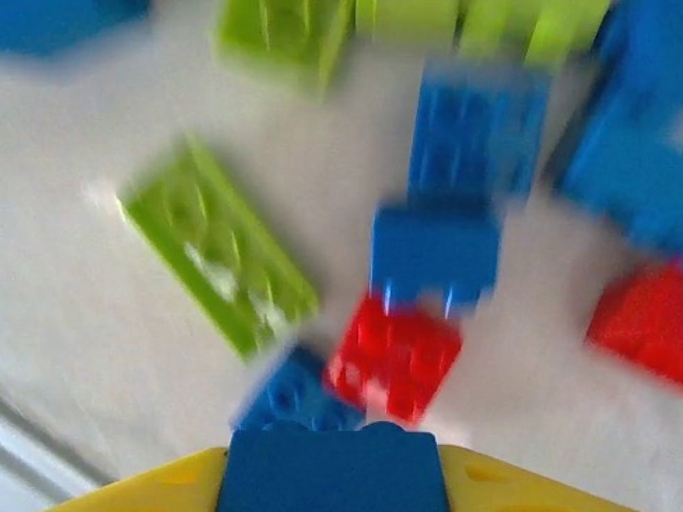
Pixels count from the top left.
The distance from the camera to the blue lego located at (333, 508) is 68 mm.
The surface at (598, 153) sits 128 mm from the camera.
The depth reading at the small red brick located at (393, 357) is 156 mm.
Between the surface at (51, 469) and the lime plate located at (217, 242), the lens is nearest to the lime plate located at (217, 242).
